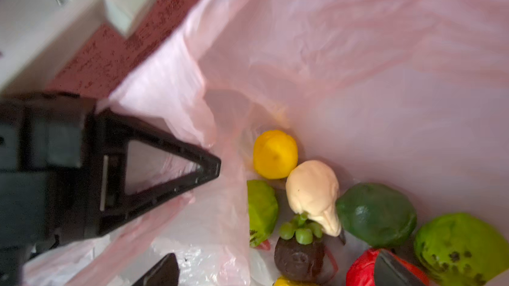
Q: Compared with the yellow fruit at (275, 145), does the yellow-green fruit at (463, 251) need the focus ring turned more toward infinity?
A: no B: yes
A: A
Q: If a grayscale depth render shows close things white and distant things black, which would be blacker, the yellow fruit at (275, 145) or the yellow-green fruit at (463, 251)?
A: the yellow fruit B: the yellow-green fruit
A: A
Q: Is pulling the yellow-green fruit at (463, 251) to the right in the photo a way to move it away from the bumpy green fruit at (263, 207)?
A: no B: yes
A: B
Q: If a person described the bumpy green fruit at (263, 207) as being to the left of the yellow-green fruit at (463, 251) here, did they get it right?
A: yes B: no
A: A
